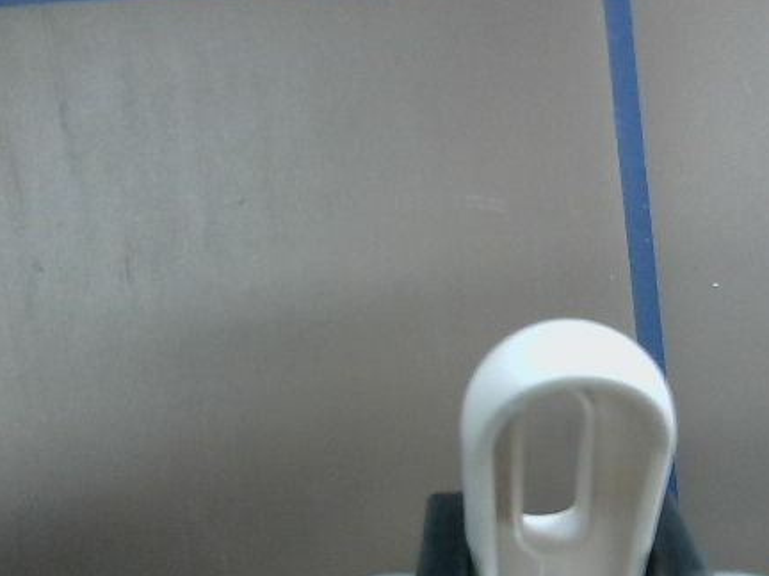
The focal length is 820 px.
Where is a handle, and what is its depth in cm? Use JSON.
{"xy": [558, 575], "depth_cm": 15.5}
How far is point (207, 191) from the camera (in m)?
0.27
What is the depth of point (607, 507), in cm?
14.6
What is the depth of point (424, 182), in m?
0.28
